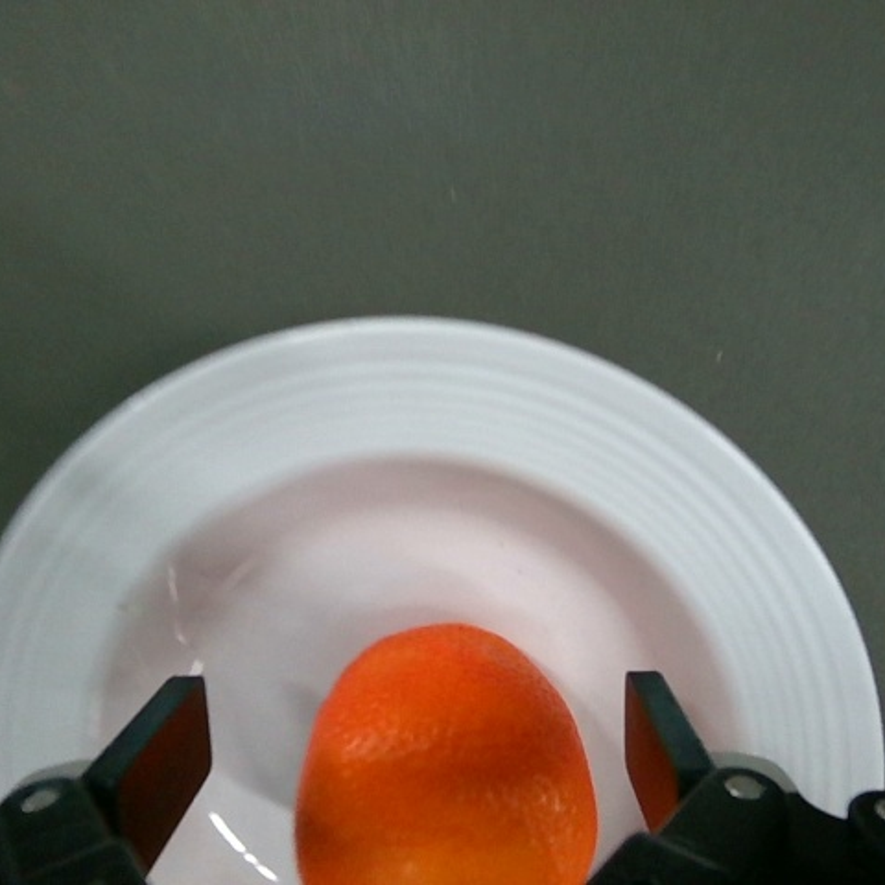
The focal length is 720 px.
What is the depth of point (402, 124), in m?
0.182
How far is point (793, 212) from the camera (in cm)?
18.0
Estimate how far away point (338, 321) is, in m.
0.189
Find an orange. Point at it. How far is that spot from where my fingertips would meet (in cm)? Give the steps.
Where the fingertips would meet: pixel (419, 720), depth ≈ 16.4 cm
Orange: pixel (445, 756), depth ≈ 13.3 cm
Ahead = object depth - fingertip depth = 13.3 - 16.4 = -3.1 cm
Right of the fingertips ≈ 0.7 cm
Down from the fingertips ≈ -0.5 cm
Distance = √(ahead² + right² + down²) = √((-3.1)² + 0.7² + (-0.5)²) = 3.2 cm
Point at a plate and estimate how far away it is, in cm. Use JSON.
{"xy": [423, 397], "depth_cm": 16.1}
